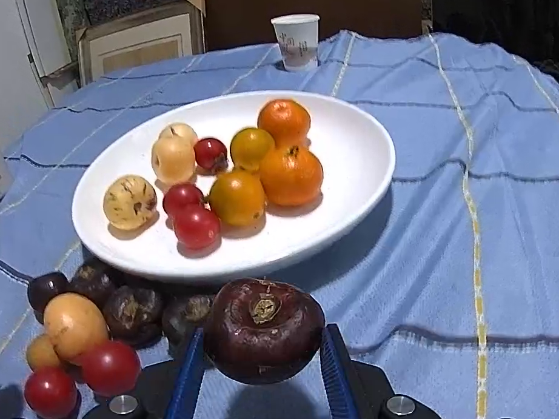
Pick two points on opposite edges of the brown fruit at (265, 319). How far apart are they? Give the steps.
Real size ≈ 3.7 cm
Edges: (253, 384), (273, 281)
Size in pixels = √((273 − 253)² + (384 − 281)²) = 105 px
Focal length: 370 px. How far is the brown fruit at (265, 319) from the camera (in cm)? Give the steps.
Distance = focal length × real size / size in pixels = 370 × 3.7 / 105 = 13.0 cm
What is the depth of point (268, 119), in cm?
30.9
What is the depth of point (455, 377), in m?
0.16
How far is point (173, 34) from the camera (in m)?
1.31
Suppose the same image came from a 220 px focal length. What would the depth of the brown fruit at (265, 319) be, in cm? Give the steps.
Distance = focal length × real size / size in pixels = 220 × 3.7 / 105 = 7.8 cm
